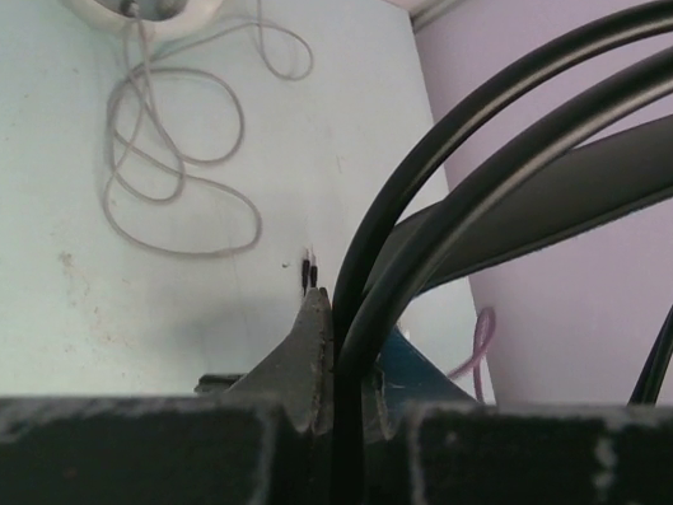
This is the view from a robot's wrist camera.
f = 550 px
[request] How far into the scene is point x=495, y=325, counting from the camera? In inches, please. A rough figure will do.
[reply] ~36 in
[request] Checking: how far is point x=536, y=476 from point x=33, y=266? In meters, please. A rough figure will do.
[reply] ~0.52 m
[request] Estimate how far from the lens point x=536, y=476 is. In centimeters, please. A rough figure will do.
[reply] ~3 cm
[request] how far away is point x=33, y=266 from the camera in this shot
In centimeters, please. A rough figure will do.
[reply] ~47 cm
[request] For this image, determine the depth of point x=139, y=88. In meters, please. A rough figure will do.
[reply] ~0.58 m
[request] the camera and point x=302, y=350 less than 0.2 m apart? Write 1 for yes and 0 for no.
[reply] 1
